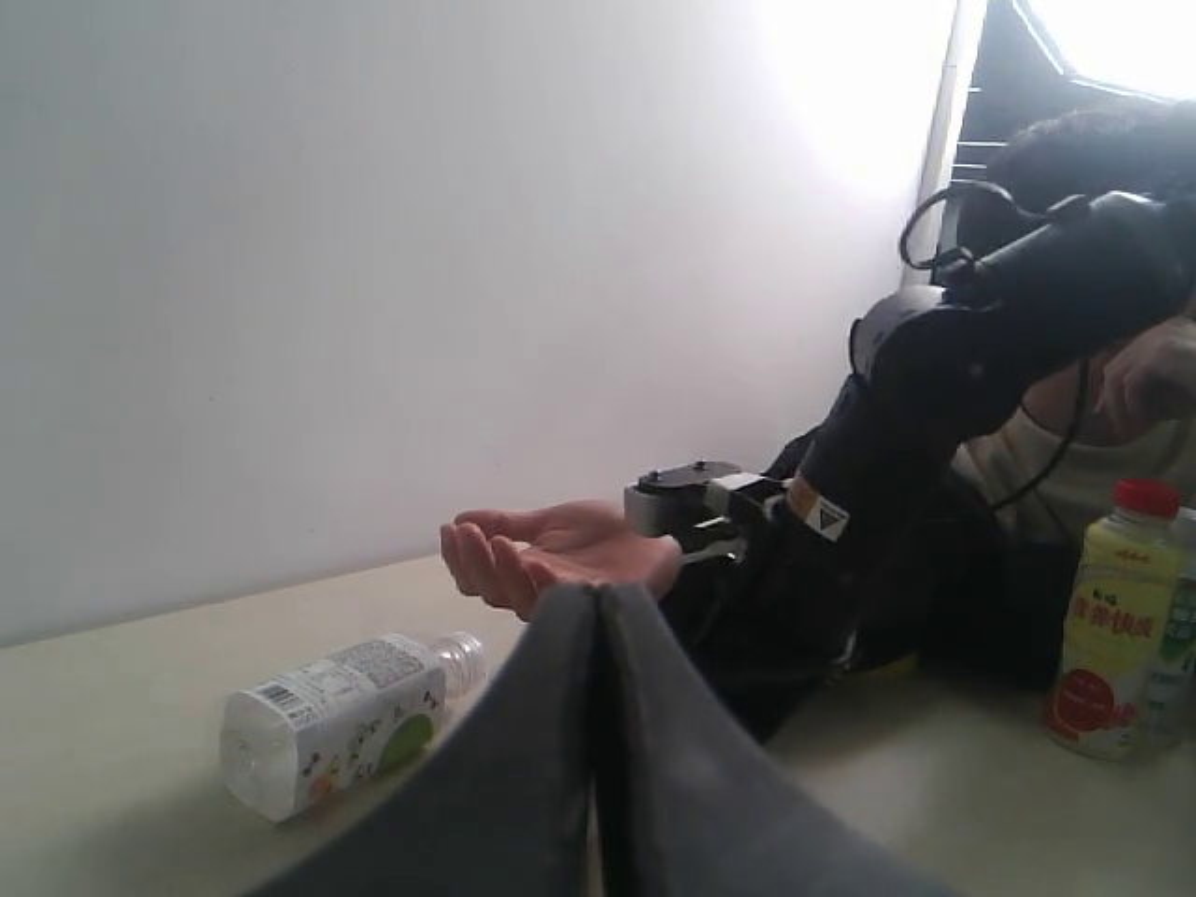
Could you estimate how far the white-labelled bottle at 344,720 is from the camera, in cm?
50.0 centimetres
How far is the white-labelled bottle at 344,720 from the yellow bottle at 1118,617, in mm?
501 millimetres
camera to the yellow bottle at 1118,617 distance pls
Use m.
0.622 metres
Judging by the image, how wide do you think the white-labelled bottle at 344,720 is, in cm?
7.1 centimetres
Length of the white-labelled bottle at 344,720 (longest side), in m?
0.174 metres
